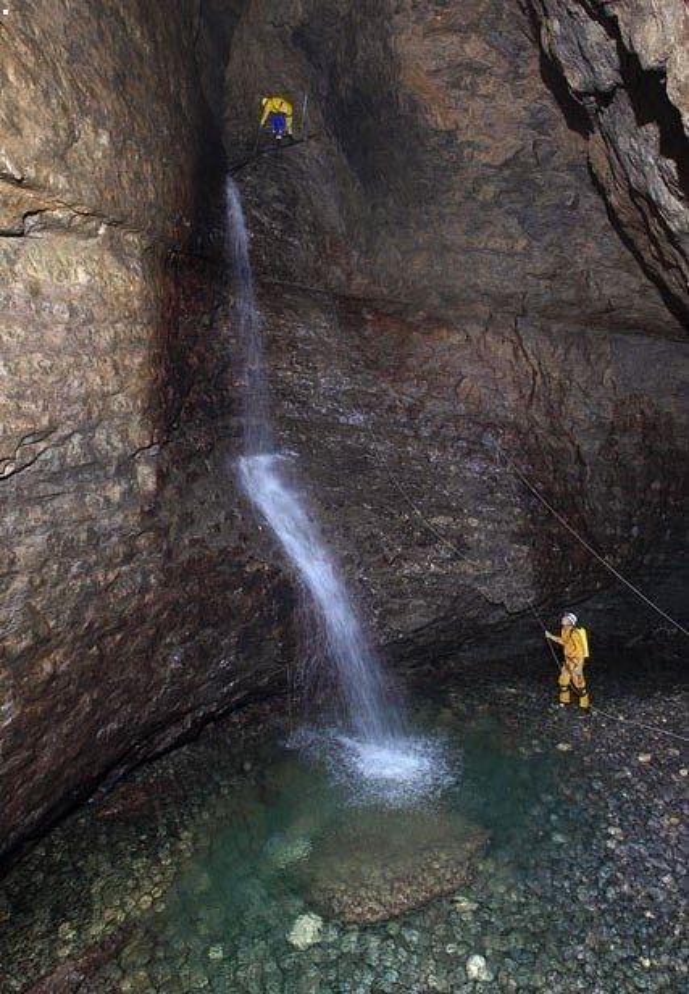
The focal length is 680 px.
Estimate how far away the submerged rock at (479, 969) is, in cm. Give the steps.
Edges: (478, 954), (478, 982)
Actual span: about 25.6 cm
Span in the image = 982 - 954 = 28 px
Depth = focal length * actual span / span in the image = 680 * 25.6 / 28 = 621.7 cm
